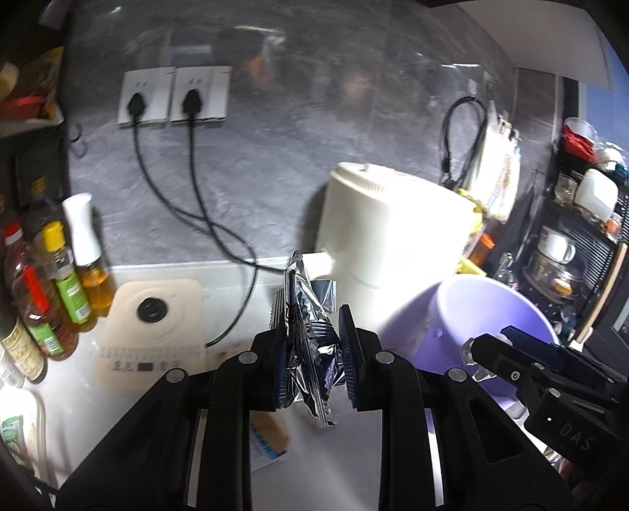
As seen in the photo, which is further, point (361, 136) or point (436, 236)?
point (361, 136)

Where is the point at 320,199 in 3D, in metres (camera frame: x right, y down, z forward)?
(0.012, -0.100, 0.448)

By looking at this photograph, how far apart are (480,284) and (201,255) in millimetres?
464

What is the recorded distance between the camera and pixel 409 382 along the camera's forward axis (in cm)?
6.2

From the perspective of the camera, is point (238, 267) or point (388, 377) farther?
point (238, 267)

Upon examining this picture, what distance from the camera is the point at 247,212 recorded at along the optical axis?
0.407m

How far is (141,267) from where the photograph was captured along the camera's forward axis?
0.367m

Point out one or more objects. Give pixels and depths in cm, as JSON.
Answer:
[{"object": "white air fryer", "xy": [393, 228], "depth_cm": 25.4}, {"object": "bucket", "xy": [491, 315], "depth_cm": 28.3}, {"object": "flat white cooker", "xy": [153, 322], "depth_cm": 29.5}, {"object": "crumpled silver foil wrapper", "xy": [311, 330], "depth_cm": 9.3}, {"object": "printed box", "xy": [267, 444], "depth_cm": 19.0}]

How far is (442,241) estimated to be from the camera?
0.268 m

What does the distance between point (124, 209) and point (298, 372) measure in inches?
15.60

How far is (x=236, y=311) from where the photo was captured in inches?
15.62

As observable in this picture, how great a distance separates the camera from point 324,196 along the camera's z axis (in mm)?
448

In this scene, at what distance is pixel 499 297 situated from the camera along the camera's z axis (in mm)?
274

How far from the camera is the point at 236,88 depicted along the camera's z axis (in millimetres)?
292

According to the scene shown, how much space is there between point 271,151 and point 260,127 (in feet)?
0.145

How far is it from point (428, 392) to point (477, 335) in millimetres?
334

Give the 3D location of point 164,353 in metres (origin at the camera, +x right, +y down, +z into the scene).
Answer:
(-0.200, 0.135, 0.258)

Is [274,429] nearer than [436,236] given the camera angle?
Yes
